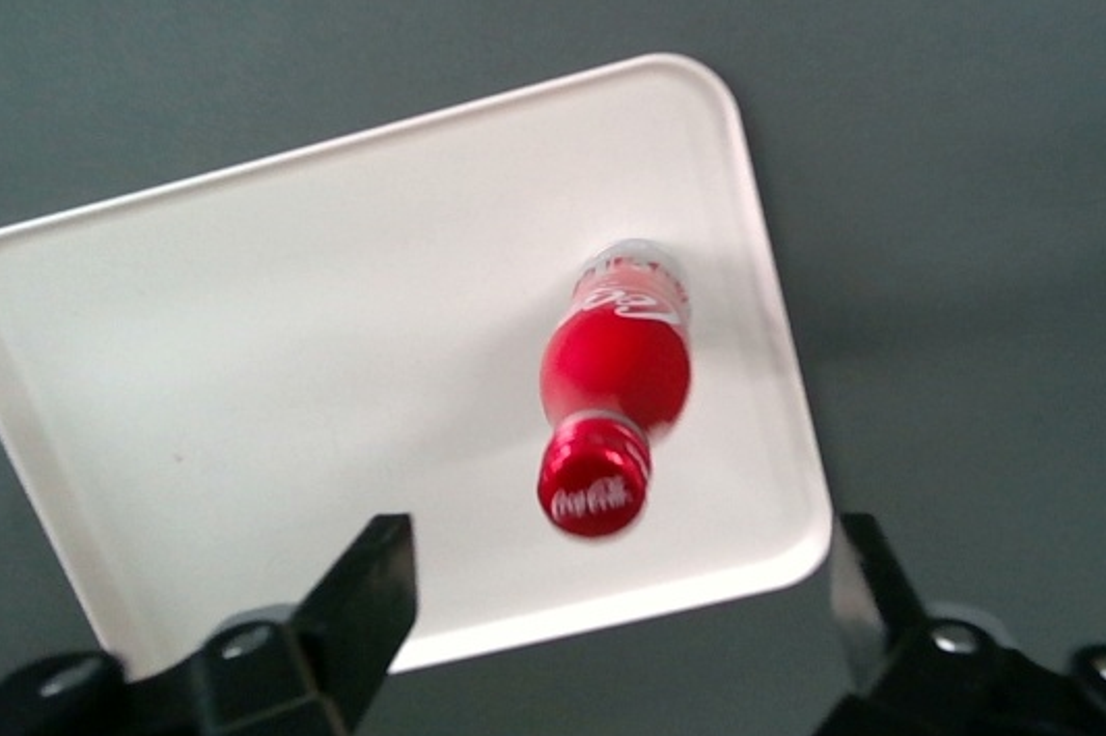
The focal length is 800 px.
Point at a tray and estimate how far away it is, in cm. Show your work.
Location: (270, 353)
Edge pixels: (28, 492), (781, 304)
Size in pixels = √((781 - 28)² + (492 - 304)²) = 776 px
True size ≈ 35.4 cm
Depth = focal length × true size / size in pixels = 800 × 35.4 / 776 = 36.5 cm
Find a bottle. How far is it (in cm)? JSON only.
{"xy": [617, 365], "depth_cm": 22.2}
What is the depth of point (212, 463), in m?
0.366
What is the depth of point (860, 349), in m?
0.358
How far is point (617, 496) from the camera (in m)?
0.174
